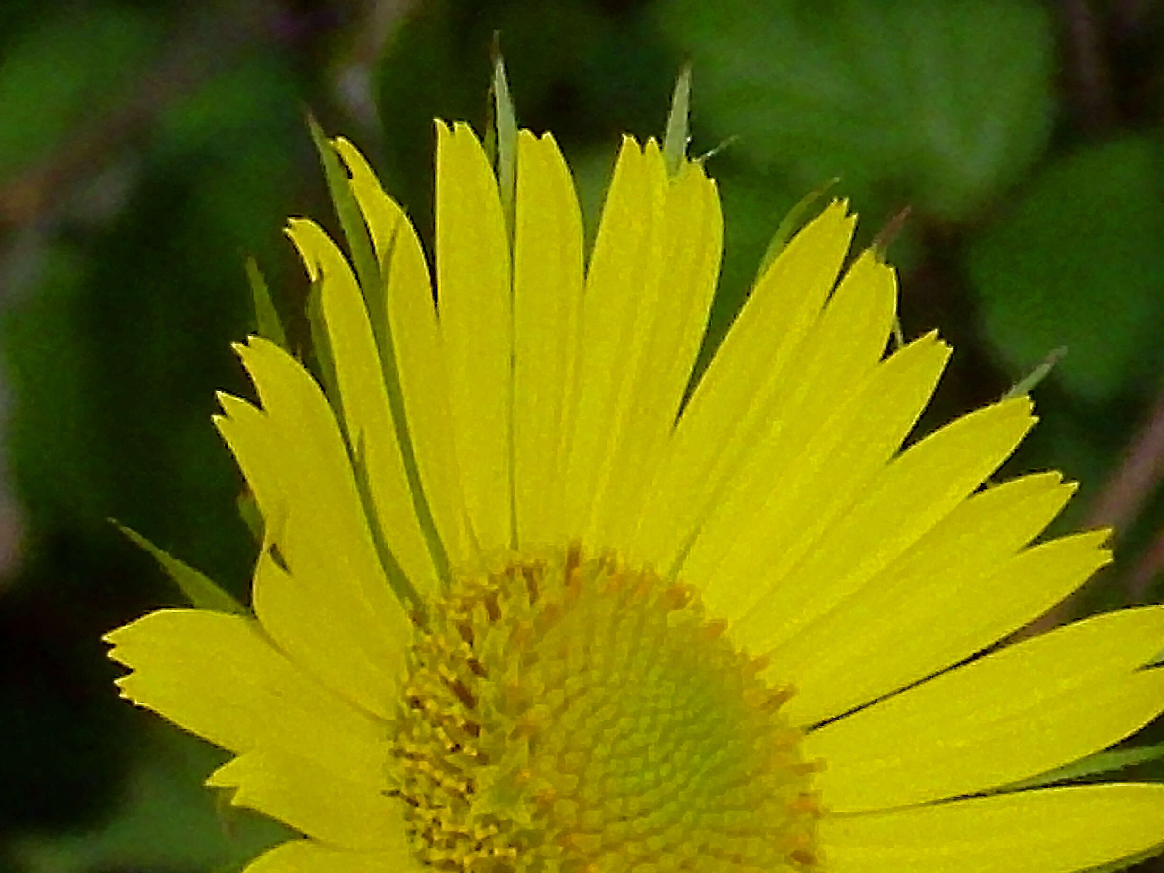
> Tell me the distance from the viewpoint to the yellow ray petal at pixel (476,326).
I'd say 13.4 centimetres.
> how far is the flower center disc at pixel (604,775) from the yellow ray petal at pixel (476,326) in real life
1.8 centimetres or so.
